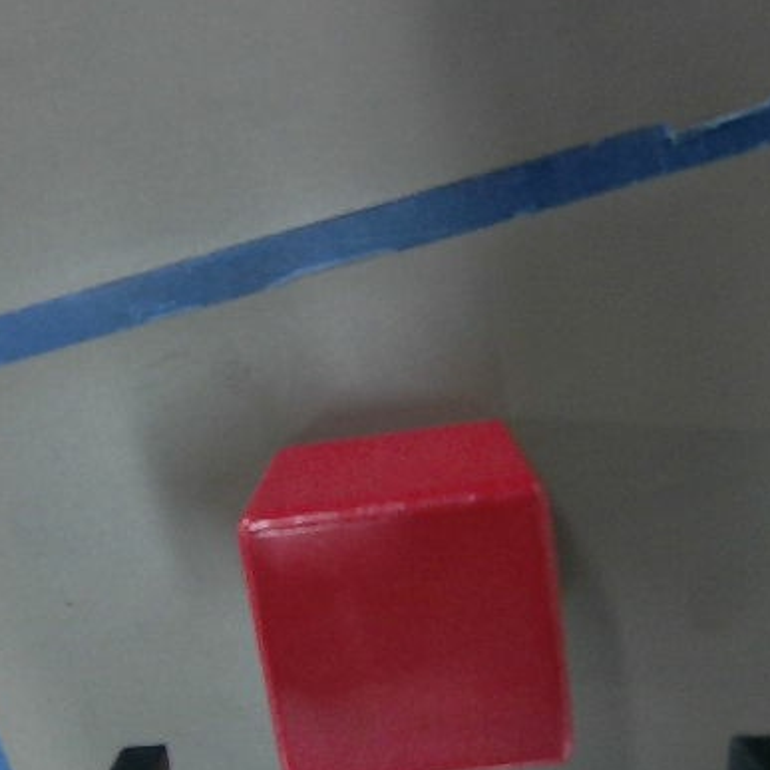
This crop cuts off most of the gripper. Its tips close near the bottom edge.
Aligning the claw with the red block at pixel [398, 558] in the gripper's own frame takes 8 mm to the left and 39 mm up.
